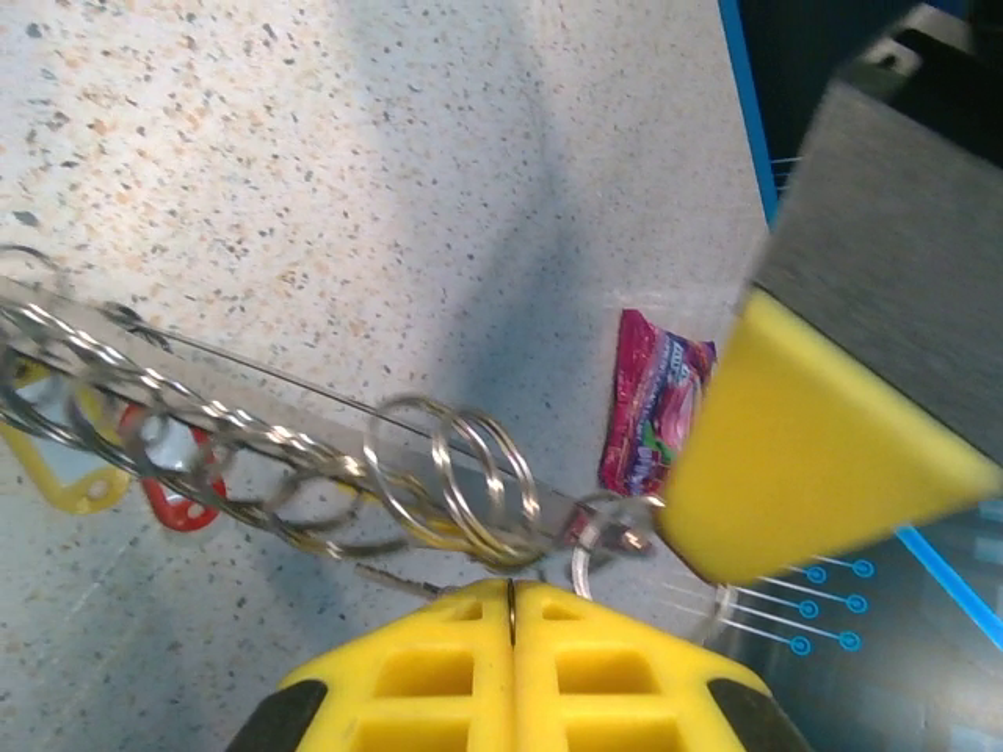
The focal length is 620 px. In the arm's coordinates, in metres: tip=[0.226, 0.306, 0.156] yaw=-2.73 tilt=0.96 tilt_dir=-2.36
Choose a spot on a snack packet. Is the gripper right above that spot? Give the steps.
Snack packet: pixel (663, 368)
Spot straight below the gripper: (122, 459)
Error right in the picture ≈ 0.326 m
Error up in the picture ≈ -0.010 m (measured parallel to the ground, though from here the point appears above the landing spot)
Picture right, in the arm's axes = (cos(yaw), sin(yaw)) = (cos(-2.73), sin(-2.73)) = (-0.916, -0.400)
Picture up, in the arm's axes = (-sin(yaw), cos(yaw)) = (0.400, -0.916)
Move = error right · picture right + error up · picture up = 0.326 · (-0.916, -0.400) + (-0.010) · (0.400, -0.916) = (-0.303, -0.121) m
Goal = tip + move = (0.226, 0.306) + (-0.303, -0.121) = (-0.077, 0.185) m
Distance to move = √((-0.303)² + (-0.121)²) = 0.326 m
Lined up (within 0.02 m)? 0.326 ≥ 0.02, so no
